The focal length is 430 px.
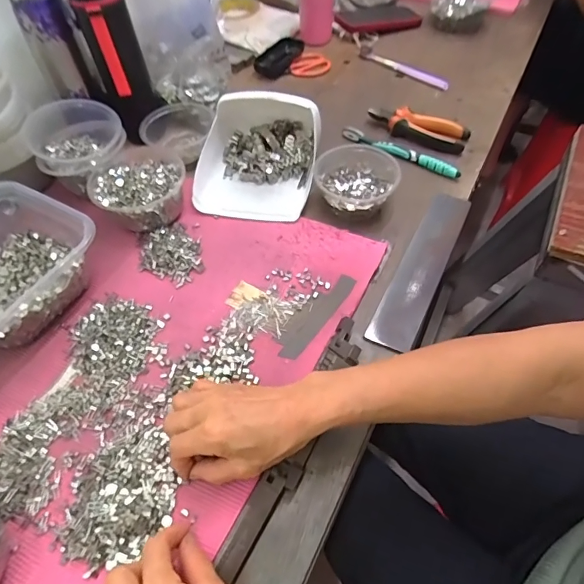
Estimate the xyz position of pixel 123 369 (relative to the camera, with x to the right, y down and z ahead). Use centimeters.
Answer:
(-17.0, 7.9, 43.9)

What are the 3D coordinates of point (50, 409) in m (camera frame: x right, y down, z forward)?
(-0.232, 0.113, 0.416)

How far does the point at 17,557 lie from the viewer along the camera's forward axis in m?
0.35

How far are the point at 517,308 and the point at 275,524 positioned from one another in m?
0.49

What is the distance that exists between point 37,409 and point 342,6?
94.6 centimetres

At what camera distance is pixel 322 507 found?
0.37 meters

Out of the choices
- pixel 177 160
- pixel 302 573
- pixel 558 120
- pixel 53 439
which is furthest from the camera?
pixel 558 120

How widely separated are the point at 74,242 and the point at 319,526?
39.5 centimetres

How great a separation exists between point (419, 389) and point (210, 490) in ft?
0.65

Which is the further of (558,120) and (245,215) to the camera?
(558,120)

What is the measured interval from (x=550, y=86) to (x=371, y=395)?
1.23 metres

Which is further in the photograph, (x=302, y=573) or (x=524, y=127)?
(x=524, y=127)

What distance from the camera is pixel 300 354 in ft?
1.46

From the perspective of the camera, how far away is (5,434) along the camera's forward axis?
401mm

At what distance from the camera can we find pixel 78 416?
0.41 meters

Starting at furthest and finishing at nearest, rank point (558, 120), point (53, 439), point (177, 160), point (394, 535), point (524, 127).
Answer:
point (524, 127), point (558, 120), point (177, 160), point (394, 535), point (53, 439)

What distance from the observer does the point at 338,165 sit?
58.0 centimetres

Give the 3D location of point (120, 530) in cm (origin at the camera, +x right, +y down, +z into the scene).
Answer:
(-13.8, 19.1, 34.9)

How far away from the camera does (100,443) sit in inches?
15.72

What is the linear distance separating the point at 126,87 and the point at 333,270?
0.38 metres

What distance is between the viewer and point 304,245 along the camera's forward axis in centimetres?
52.8

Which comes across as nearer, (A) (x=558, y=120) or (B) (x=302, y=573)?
(B) (x=302, y=573)

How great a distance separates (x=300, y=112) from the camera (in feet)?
1.94
